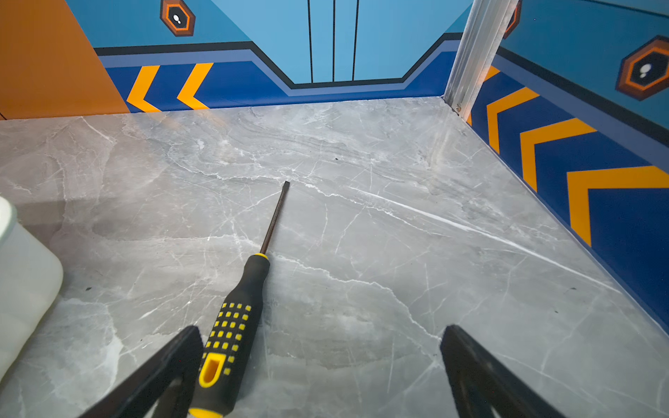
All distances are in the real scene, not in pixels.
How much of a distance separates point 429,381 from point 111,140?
447 mm

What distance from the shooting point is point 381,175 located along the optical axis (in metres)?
0.277

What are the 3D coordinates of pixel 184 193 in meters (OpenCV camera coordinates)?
(-0.164, -0.016, 0.252)

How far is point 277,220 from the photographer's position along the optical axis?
230 mm

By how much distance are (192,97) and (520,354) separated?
0.511 m

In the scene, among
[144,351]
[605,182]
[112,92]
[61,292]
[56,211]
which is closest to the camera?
[144,351]

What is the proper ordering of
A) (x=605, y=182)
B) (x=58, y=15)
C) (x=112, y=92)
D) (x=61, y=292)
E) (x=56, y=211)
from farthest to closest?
(x=112, y=92) > (x=58, y=15) > (x=605, y=182) > (x=56, y=211) > (x=61, y=292)

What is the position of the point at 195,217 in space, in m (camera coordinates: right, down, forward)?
(-0.138, 0.007, 0.230)

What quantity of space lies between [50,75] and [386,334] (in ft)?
1.869

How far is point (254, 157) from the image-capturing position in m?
0.296

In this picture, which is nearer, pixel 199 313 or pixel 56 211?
pixel 199 313

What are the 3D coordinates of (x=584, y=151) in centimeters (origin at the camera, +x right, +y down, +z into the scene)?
(27.8, -6.0, 27.2)

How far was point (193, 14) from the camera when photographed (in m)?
0.322

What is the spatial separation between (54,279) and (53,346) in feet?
0.148

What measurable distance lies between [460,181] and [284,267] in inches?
8.42

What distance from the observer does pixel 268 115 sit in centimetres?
36.4

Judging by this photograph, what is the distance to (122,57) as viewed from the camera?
0.341 meters

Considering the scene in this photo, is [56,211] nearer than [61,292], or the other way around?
[61,292]

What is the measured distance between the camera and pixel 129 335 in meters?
0.162

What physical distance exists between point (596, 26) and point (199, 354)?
42.7 cm

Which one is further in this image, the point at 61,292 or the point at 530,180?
the point at 530,180

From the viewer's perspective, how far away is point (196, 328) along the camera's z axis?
89 millimetres

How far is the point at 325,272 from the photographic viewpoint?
19.7 centimetres
